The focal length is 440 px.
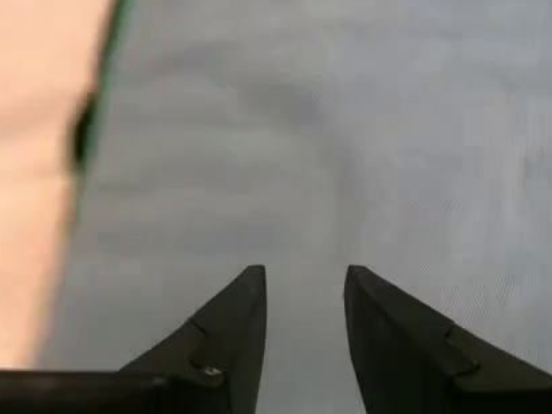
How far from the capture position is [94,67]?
22.0 cm

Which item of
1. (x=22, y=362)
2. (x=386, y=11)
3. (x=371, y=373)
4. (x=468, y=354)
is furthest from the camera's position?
(x=386, y=11)

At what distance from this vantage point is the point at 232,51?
222 millimetres

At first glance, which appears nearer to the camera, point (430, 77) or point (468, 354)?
point (468, 354)

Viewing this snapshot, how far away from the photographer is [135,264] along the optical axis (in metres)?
0.185

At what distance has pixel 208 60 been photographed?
220 mm

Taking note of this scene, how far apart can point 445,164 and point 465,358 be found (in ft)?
0.506

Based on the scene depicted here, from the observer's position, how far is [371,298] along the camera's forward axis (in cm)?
8.4

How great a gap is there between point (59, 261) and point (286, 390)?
0.367ft

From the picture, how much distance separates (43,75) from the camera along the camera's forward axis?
0.719 ft

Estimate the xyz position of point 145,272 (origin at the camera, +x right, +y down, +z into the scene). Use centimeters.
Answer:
(-5.6, 2.8, 18.4)

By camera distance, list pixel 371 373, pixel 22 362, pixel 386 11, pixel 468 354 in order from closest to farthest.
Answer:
1. pixel 468 354
2. pixel 371 373
3. pixel 22 362
4. pixel 386 11

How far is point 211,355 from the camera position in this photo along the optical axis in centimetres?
6.1

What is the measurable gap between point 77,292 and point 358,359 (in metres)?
0.137

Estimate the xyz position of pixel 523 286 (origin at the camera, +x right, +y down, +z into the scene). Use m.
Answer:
(0.102, 0.033, 0.184)

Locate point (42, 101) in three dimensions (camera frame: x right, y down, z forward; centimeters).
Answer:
(-11.9, -5.4, 21.3)

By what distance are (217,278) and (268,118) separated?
0.262 feet

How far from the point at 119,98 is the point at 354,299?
16.9cm

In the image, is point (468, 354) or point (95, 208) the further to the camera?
point (95, 208)

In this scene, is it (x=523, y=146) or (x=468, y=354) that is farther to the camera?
(x=523, y=146)

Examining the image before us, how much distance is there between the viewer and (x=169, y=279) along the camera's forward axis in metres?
0.182

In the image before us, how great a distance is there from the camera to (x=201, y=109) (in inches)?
8.26

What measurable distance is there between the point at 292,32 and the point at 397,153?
84mm
